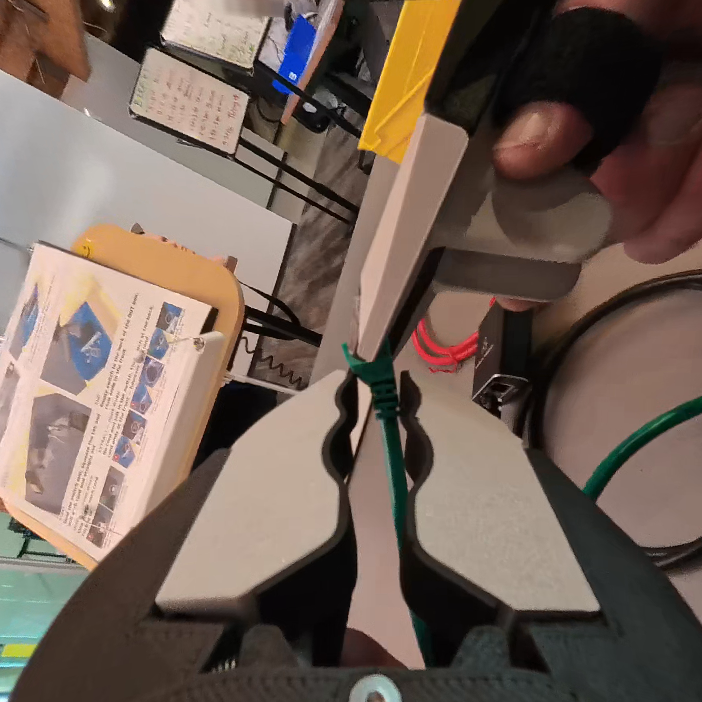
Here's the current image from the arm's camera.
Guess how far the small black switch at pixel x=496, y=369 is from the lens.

About 24.0 centimeters.

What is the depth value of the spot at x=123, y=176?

About 445.2 centimeters.

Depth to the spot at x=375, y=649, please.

About 11.8 centimeters.

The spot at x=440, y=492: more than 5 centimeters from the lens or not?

Yes.

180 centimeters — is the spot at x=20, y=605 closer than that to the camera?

No.

